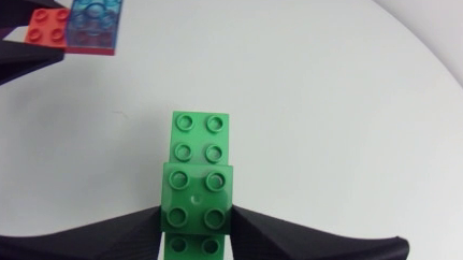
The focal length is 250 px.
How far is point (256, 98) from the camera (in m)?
0.262
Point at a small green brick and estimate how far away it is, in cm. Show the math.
Position in the image: (200, 133)
Endpoints: (171, 137), (227, 139)
Span in the image = √((227 − 171)² + (139 − 137)²) = 56 px
Actual span ≈ 3.0 cm
Distance = focal length × actual span / span in the image = 250 × 3.0 / 56 = 13.4 cm
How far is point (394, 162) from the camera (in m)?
0.223
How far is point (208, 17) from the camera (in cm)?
32.1
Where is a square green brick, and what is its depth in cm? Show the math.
Position in the image: (198, 183)
Endpoints: (161, 197), (231, 200)
Span in the image = √((231 − 161)² + (200 − 197)²) = 70 px
Actual span ≈ 3.1 cm
Distance = focal length × actual span / span in the image = 250 × 3.1 / 70 = 11.1 cm
